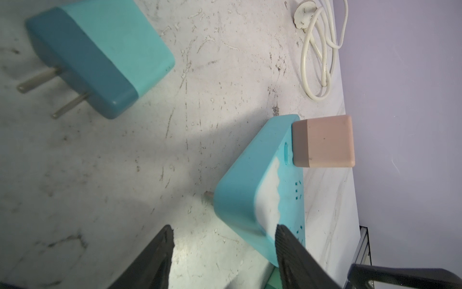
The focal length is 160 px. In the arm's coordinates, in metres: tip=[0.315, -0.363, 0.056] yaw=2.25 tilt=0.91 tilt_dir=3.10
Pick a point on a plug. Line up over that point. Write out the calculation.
Plug: pixel (98, 44)
Going straight down, the gripper lands at: (193, 221)
Gap right in the picture ≈ -0.067 m
Gap up in the picture ≈ 0.085 m
Picture right, in the arm's axes = (cos(yaw), sin(yaw)) = (cos(2.25), sin(2.25)) = (-0.628, 0.778)
Picture up, in the arm's axes = (-sin(yaw), cos(yaw)) = (-0.778, -0.628)
Move = gap right × picture right + gap up × picture up = -0.067 × (-0.628, 0.778) + 0.085 × (-0.778, -0.628) = (-0.024, -0.106) m
Target = tip + move = (0.315, -0.363) + (-0.024, -0.106) = (0.291, -0.469) m
Distance to move = √((-0.024)² + (-0.106)²) = 0.109 m
Lined up before the move (within 0.02 m)? 0.109 ≥ 0.02, so no
